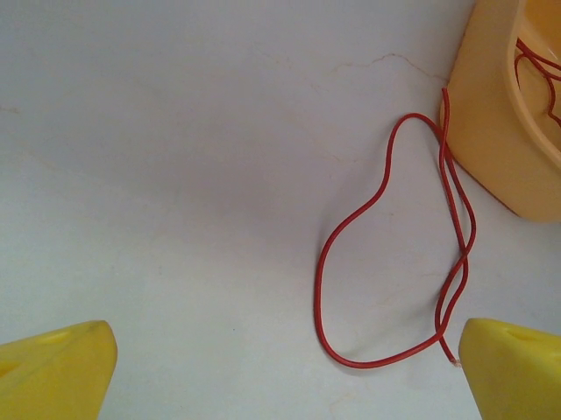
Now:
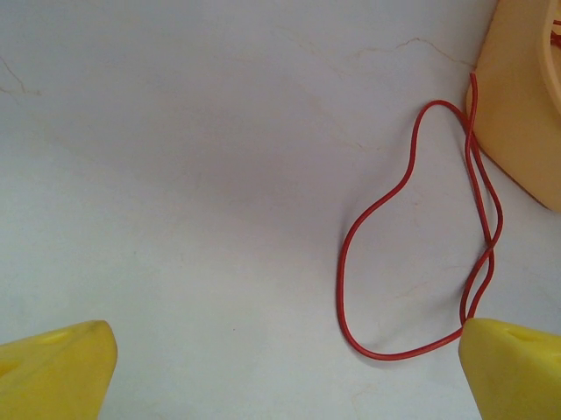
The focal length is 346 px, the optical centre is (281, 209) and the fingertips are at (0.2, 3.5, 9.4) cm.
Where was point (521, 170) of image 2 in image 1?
[492, 180]
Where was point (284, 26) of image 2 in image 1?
[262, 43]
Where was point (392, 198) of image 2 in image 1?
[368, 209]
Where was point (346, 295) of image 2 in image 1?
[324, 304]
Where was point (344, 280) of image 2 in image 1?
[321, 289]
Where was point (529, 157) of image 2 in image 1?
[499, 168]
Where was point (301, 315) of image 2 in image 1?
[280, 325]
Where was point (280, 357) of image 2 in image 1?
[259, 366]
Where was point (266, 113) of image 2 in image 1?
[245, 128]
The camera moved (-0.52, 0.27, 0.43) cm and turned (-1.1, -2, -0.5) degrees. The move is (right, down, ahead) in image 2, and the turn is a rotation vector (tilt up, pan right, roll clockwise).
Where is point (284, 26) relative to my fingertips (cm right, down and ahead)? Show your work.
Match in image 1: (262, 43)
Lens distortion: small
With the camera's turn undone = (262, 43) rotated by (1.1, 2, 0.5) degrees = (275, 35)
Disparity in x = 275 − 284 = -9 px, too small to triangulate
Depth by eye ≈ 20.4 cm
Right of the camera = (x − centre x) × depth ÷ focal length = (284 − 281) × 20.4 ÷ 346 = 0.2 cm
Down from the camera = (y − centre y) × depth ÷ focal length = (26 − 209) × 20.4 ÷ 346 = -10.8 cm
Offset = (right, down, depth) − fingertips = (0.2, -10.8, 20.4) − (0.2, 3.5, 9.4) = (0.0, -14.3, 11.0) cm
Is that point where the fingertips would close? no
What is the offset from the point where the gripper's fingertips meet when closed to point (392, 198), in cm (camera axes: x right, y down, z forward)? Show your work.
Match in image 1: (368, 209)
Lens distortion: small
With the camera's turn undone = (368, 209) rotated by (1.1, 2, 0.5) degrees = (381, 203)
Disparity in x = 381 − 392 = -11 px
Pixels from centre = 381 − 281 = 100 px
Depth = (focal length × move right − pixels from centre × move ahead) ÷ disparity = (346 × (-0.52) − 100 × 0.43) ÷ (-11) = (-179.92 − 43) ÷ (-11) = -222.92 ÷ (-11) = 20.3 cm
Right of the camera = (x − centre x) × depth ÷ focal length = (392 − 281) × 20.3 ÷ 346 = 6.5 cm
Down from the camera = (y − centre y) × depth ÷ focal length = (198 − 209) × 20.3 ÷ 346 = -0.6 cm
Offset = (right, down, depth) − fingertips = (6.5, -0.6, 20.3) − (0.2, 3.5, 9.4) = (6.3, -4.1, 10.9) cm
Is that point where the fingertips would close? no
